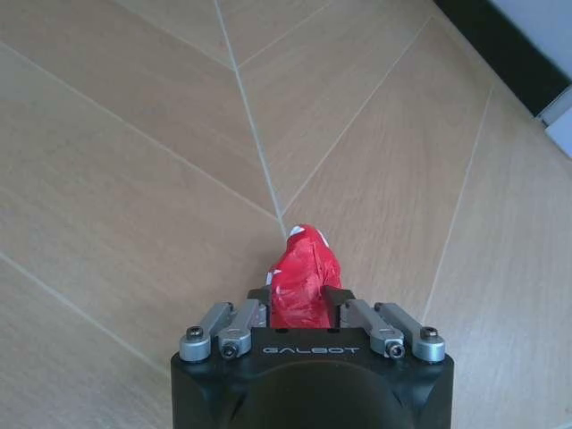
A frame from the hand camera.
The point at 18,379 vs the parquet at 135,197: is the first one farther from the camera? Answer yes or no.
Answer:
no
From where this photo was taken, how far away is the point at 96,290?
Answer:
8 inches
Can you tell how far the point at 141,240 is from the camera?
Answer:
9 inches
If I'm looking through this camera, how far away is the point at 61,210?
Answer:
8 inches
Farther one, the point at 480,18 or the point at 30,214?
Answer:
the point at 480,18
